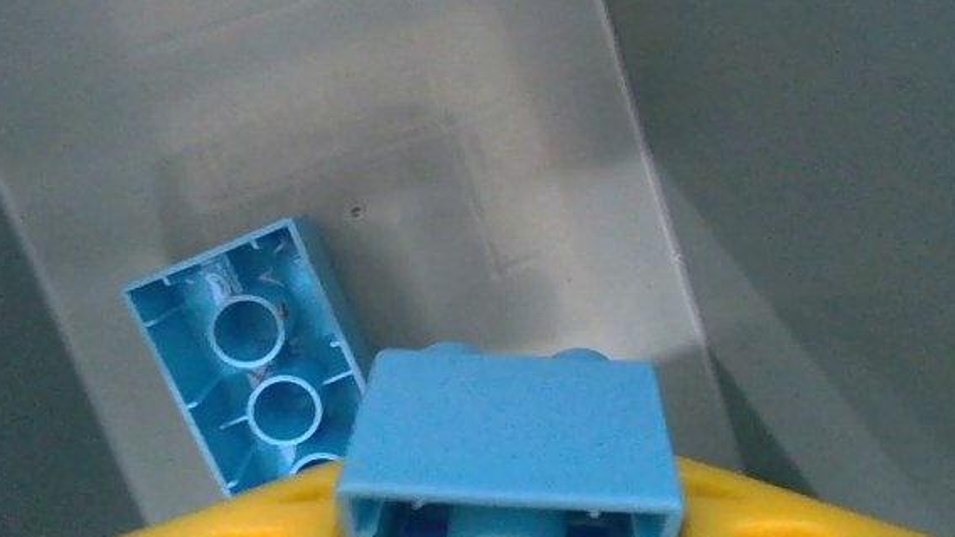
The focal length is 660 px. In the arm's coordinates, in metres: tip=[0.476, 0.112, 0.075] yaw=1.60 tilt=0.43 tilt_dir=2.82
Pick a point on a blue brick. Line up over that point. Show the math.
Blue brick: pixel (502, 458)
Going straight down, the gripper lands at: (508, 490)
Gap right in the picture ≈ -0.005 m
Gap up in the picture ≈ 0.014 m
Picture right, in the arm's axes = (cos(yaw), sin(yaw)) = (cos(1.60), sin(1.60)) = (-0.029, 1.000)
Picture up, in the arm's axes = (-sin(yaw), cos(yaw)) = (-1.000, -0.029)
Move = gap right · picture right + gap up · picture up = -0.005 · (-0.029, 1.000) + 0.014 · (-1.000, -0.029) = (-0.014, -0.005) m
Goal = tip + move = (0.476, 0.112) + (-0.014, -0.005) = (0.462, 0.107) m
Length of the move = √((-0.014)² + (-0.005)²) = 0.015 m
Already lined up (within 0.02 m)? 0.015 < 0.02, so yes
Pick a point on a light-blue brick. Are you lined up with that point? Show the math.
Light-blue brick: pixel (245, 366)
Going straight down, the gripper lands at: (508, 490)
Gap right in the picture ≈ -0.043 m
Gap up in the picture ≈ 0.011 m
Picture right, in the arm's axes = (cos(yaw), sin(yaw)) = (cos(1.60), sin(1.60)) = (-0.029, 1.000)
Picture up, in the arm's axes = (-sin(yaw), cos(yaw)) = (-1.000, -0.029)
Move = gap right · picture right + gap up · picture up = -0.043 · (-0.029, 1.000) + 0.011 · (-1.000, -0.029) = (-0.010, -0.043) m
Goal = tip + move = (0.476, 0.112) + (-0.010, -0.043) = (0.466, 0.069) m
Length of the move = √((-0.010)² + (-0.043)²) = 0.044 m
Lined up (within 0.02 m)? 0.044 ≥ 0.02, so no
